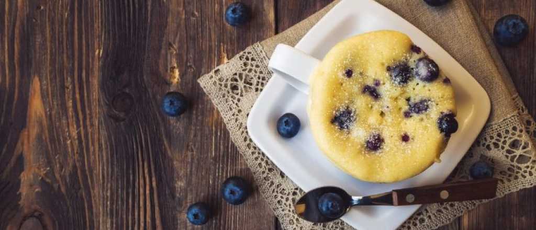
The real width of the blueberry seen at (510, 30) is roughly 19 millimeters.
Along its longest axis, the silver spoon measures 120 millimeters.
